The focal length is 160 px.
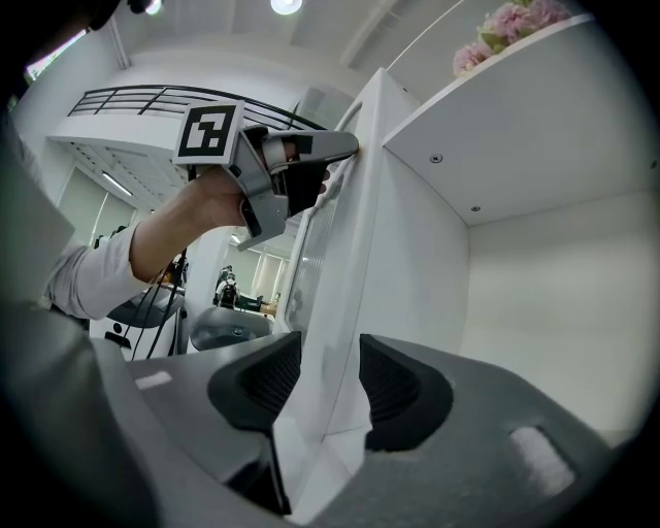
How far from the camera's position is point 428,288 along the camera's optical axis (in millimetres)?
157

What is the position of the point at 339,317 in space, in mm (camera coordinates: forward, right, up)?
(113, 7, -41)

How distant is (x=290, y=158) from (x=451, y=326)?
0.954 ft

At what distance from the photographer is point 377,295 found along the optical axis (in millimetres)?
124

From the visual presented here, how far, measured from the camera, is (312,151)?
0.449 ft

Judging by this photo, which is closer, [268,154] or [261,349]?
[261,349]

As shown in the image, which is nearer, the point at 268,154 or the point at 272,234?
the point at 268,154

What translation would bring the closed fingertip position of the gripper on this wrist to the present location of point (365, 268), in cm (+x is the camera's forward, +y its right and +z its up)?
(1.5, 3.4, 4.8)

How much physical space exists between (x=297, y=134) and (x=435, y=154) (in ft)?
0.498

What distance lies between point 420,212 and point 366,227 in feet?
0.278

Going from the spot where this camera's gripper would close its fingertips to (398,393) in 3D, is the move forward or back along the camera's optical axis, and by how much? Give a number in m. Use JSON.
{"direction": "back", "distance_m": 0.043}

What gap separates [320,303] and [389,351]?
0.084m

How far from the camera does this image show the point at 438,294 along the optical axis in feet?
0.545

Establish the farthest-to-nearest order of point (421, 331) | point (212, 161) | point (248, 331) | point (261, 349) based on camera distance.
point (248, 331)
point (421, 331)
point (212, 161)
point (261, 349)

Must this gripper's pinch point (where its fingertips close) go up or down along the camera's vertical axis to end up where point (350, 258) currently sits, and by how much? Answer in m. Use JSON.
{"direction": "up", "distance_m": 0.056}

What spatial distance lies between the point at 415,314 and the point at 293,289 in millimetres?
238

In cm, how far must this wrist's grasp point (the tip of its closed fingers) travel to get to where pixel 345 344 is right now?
2.2

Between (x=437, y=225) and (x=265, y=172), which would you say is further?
(x=437, y=225)

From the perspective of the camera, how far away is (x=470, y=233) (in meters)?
0.229

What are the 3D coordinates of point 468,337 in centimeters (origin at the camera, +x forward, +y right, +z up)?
(19.3, 22.8, -12.4)

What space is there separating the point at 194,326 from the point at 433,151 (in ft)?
3.496

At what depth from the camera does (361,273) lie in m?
0.119

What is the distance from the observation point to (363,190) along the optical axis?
133 mm

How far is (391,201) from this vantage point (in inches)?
5.53

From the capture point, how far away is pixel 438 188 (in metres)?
0.181

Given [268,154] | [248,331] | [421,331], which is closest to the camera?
[268,154]

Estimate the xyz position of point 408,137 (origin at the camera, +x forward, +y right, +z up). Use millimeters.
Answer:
(131, 84, 135)
